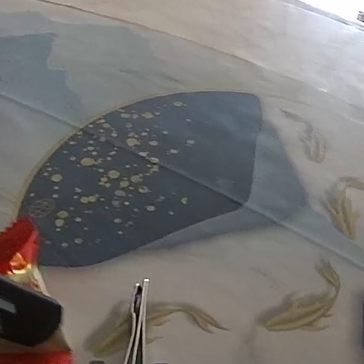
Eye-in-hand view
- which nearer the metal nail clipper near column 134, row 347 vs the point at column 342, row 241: the metal nail clipper near column 134, row 347
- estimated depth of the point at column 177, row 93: 31 cm
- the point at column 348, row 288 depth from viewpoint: 21 cm
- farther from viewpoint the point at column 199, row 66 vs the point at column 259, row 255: the point at column 199, row 66
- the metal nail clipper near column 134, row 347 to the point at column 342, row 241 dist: 12 cm
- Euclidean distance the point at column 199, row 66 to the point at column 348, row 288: 20 cm
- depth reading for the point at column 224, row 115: 30 cm
